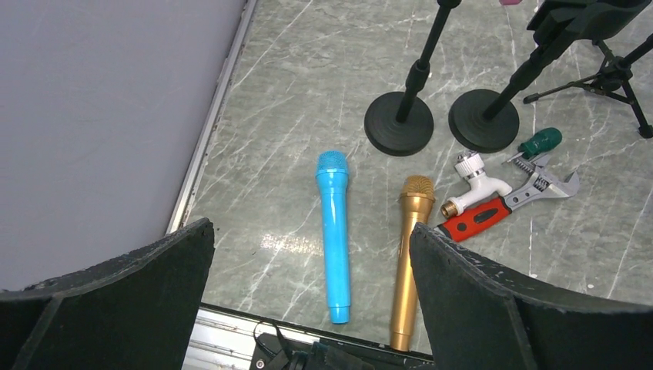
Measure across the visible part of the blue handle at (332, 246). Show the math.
Actual size ~ 20.1 cm
Edges: (331, 172), (335, 323)
Size in pixels = sqrt((335 - 331)**2 + (323 - 172)**2) = 151 px
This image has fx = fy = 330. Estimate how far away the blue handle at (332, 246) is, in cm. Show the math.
Distance from the camera = focal length * actual size / size in pixels = 330 * 20.1 / 151 = 43.9 cm
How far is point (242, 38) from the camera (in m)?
0.60
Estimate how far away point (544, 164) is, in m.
0.50
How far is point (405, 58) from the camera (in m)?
0.58
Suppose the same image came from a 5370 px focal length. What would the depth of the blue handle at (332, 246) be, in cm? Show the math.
Distance from the camera = focal length * actual size / size in pixels = 5370 * 20.1 / 151 = 714.8 cm
